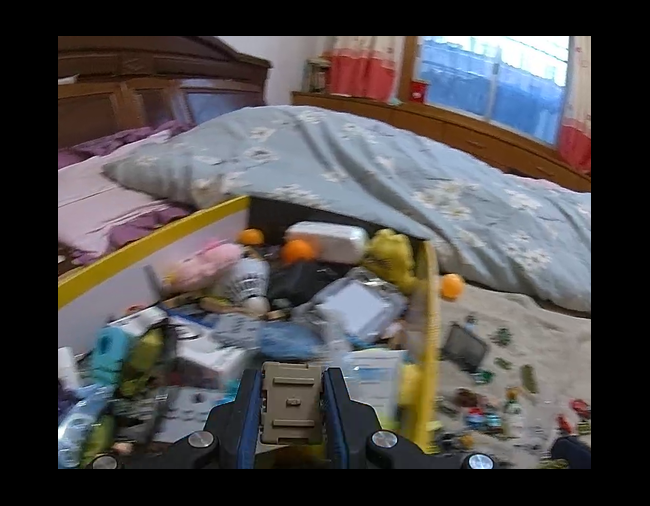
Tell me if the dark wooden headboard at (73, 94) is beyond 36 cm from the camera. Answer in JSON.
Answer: {"result": true}
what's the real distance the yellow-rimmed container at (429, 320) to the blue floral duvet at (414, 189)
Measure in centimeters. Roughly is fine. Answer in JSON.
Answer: {"result_cm": 48}
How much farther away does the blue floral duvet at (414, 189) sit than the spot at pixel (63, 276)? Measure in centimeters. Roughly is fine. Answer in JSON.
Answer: {"result_cm": 32}
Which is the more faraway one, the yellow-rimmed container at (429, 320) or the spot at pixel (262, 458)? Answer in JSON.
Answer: {"result": "yellow-rimmed container at (429, 320)"}
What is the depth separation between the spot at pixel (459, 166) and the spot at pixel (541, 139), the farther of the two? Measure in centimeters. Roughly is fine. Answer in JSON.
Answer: {"result_cm": 151}
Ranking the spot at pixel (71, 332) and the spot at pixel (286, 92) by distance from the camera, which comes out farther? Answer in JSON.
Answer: {"result": "spot at pixel (286, 92)"}
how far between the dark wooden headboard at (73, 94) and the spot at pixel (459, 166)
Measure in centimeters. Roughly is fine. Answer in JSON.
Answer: {"result_cm": 115}
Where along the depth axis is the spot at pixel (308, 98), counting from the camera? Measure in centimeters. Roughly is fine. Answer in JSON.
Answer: {"result_cm": 235}
